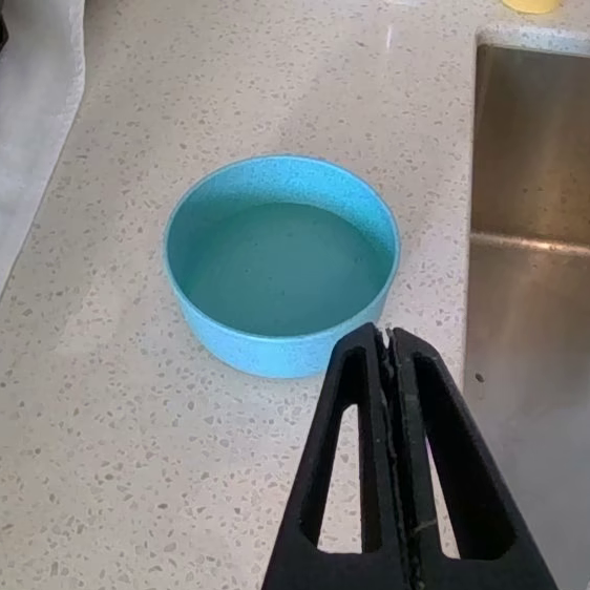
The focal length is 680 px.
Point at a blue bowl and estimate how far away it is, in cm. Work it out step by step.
Pixel: (282, 229)
Edges: (196, 336), (362, 180)
Span in pixels = √((362 - 196)² + (336 - 180)²) = 228 px
True span ≈ 11.9 cm
Depth = focal length × true span / span in pixels = 680 × 11.9 / 228 = 35.5 cm
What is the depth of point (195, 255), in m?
0.36
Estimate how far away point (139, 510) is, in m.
0.31
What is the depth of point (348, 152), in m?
0.43
